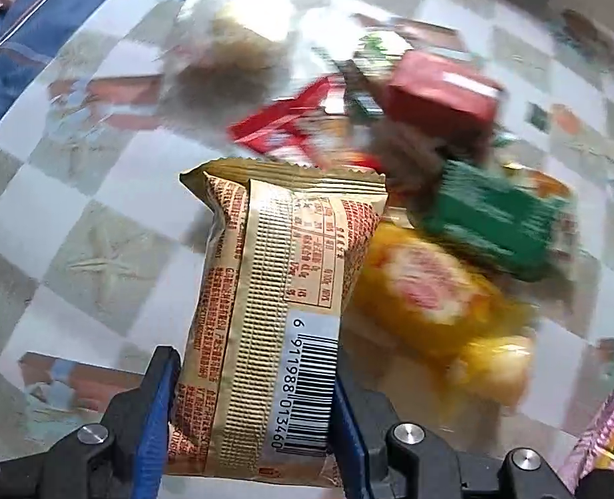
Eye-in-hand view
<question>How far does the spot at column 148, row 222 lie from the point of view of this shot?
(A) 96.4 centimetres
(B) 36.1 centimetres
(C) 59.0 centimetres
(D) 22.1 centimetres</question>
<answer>D</answer>
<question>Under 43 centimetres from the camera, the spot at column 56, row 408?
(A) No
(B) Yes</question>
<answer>B</answer>
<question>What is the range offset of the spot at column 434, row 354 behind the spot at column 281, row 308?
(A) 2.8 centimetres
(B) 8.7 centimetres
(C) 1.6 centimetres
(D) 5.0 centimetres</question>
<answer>B</answer>
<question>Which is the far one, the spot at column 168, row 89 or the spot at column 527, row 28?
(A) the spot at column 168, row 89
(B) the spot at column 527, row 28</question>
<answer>B</answer>
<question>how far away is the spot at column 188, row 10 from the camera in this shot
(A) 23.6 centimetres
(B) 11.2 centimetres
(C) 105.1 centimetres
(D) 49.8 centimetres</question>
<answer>A</answer>
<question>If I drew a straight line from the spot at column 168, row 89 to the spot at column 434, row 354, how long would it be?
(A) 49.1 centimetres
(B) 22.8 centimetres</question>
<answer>B</answer>
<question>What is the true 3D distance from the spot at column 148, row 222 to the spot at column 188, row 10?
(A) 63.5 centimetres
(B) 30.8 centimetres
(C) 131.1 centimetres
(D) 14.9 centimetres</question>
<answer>D</answer>
